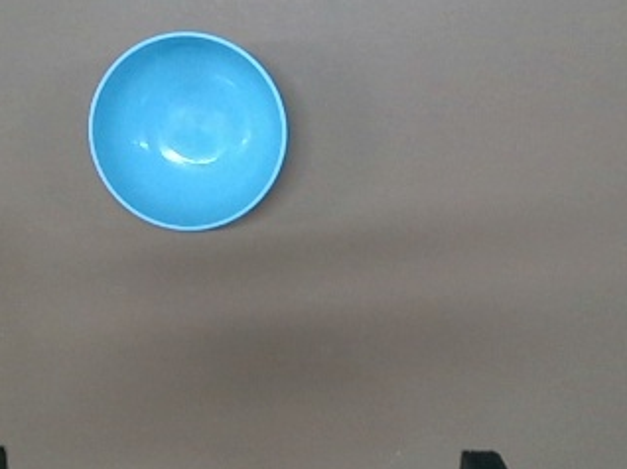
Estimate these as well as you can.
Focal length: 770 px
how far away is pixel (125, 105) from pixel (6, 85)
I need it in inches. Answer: 4.0 inches
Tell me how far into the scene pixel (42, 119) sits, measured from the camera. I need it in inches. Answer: 21.8 inches
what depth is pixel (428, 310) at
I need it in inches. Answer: 23.2 inches
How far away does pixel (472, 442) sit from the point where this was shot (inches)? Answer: 24.1 inches
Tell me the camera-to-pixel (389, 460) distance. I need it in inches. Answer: 24.3 inches
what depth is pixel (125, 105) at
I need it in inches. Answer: 20.5 inches
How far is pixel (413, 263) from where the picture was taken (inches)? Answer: 22.8 inches
